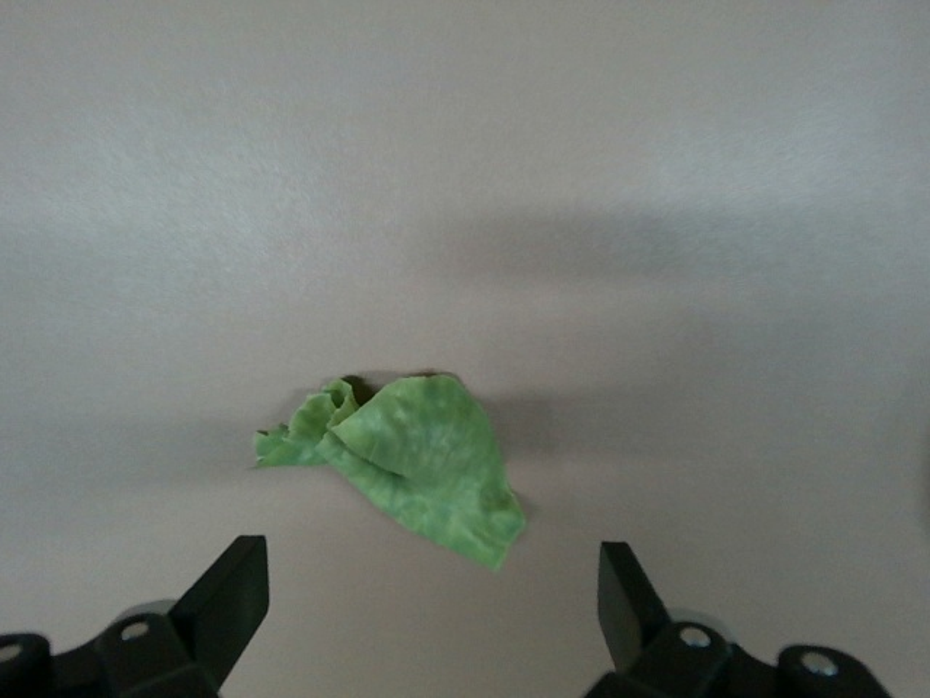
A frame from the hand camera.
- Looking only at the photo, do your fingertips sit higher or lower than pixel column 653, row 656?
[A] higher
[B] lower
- A
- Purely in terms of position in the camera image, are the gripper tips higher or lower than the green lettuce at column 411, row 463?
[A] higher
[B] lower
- B
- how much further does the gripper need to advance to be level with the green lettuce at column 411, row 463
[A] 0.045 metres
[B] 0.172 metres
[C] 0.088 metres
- C
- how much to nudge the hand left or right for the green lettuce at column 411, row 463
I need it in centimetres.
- 1.5 centimetres left
